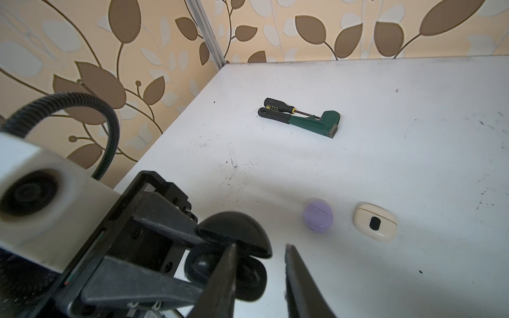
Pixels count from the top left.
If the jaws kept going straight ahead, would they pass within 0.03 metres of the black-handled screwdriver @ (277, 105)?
no

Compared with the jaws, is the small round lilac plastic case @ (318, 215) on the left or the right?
right

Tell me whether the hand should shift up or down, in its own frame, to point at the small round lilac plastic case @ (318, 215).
down

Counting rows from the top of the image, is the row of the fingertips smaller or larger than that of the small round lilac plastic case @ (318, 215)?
larger

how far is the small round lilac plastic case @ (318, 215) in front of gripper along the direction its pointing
17.4 centimetres

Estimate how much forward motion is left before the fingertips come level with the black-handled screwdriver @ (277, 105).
43.2 centimetres

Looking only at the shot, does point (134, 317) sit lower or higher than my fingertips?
lower

